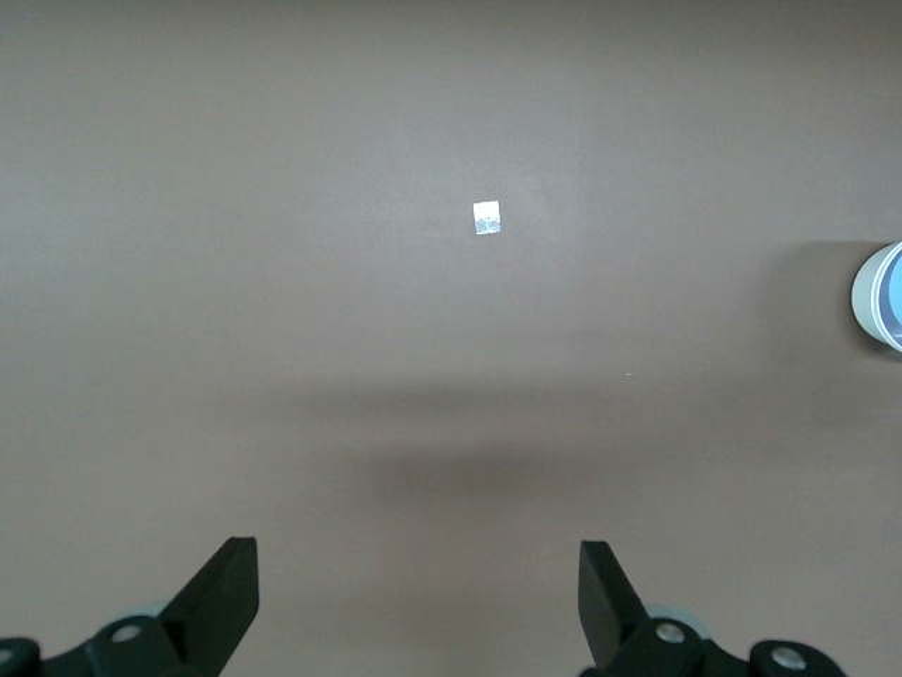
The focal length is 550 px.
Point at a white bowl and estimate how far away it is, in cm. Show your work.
Pixel: (878, 281)
Opposite edges: (876, 253), (876, 339)
Size in pixels = 339 - 253 = 86 px
True size ≈ 8.2 cm
Depth = focal length * true size / size in pixels = 550 * 8.2 / 86 = 52.4 cm
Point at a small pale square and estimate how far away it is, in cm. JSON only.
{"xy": [486, 215], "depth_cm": 53.8}
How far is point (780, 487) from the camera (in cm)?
56.6
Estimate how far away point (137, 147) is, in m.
0.542
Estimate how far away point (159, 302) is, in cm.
56.2
